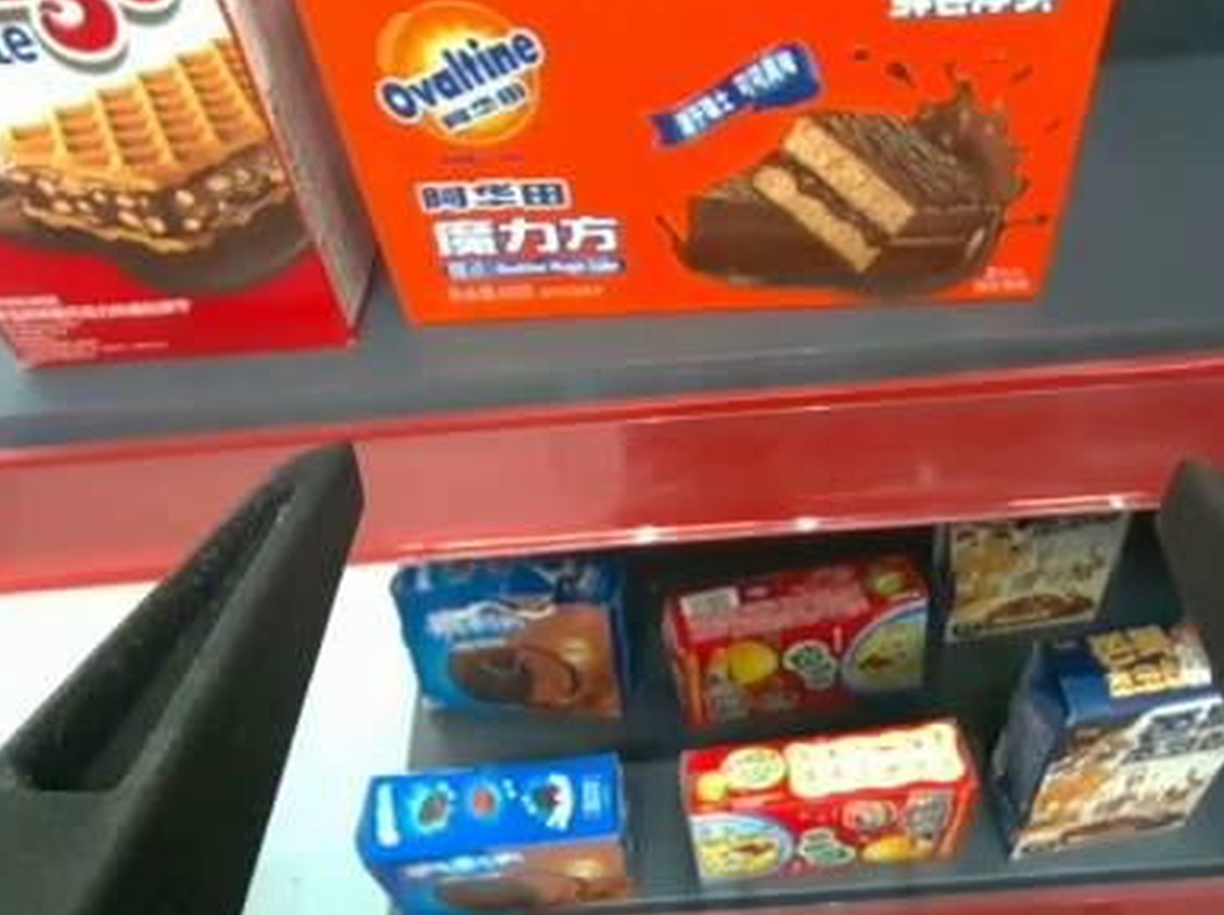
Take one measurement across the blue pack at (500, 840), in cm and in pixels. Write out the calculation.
Real span ~ 12.3 cm
Endpoints: (361, 854), (624, 829)
Span in the image = sqrt((624 - 361)**2 + (854 - 829)**2) = 264 px
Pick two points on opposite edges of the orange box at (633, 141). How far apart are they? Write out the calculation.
Real span ~ 15.5 cm
Endpoints: (348, 141), (1076, 141)
Span in the image = 1076 - 348 = 728 px
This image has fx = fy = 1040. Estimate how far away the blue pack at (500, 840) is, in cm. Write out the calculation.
Distance = focal length * real span / span in the image = 1040 * 12.3 / 264 = 48.5 cm
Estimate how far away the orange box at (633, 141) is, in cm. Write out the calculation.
Distance = focal length * real span / span in the image = 1040 * 15.5 / 728 = 22.1 cm
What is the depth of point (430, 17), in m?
0.205
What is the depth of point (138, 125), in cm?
22.5
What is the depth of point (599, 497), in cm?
24.2
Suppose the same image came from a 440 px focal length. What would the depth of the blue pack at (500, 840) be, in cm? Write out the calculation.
Distance = focal length * real span / span in the image = 440 * 12.3 / 264 = 20.5 cm
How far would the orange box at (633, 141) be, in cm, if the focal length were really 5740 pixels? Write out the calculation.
Distance = focal length * real span / span in the image = 5740 * 15.5 / 728 = 122.2 cm
